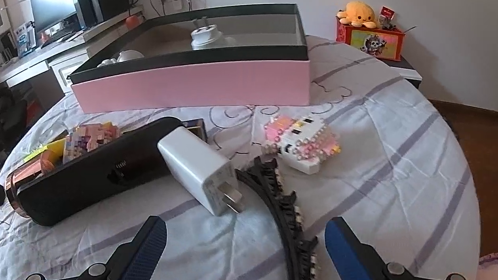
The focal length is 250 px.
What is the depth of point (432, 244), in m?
0.11
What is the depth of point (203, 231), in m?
0.14
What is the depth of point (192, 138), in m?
0.15
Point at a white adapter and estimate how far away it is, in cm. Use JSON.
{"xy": [199, 168], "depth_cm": 12.9}
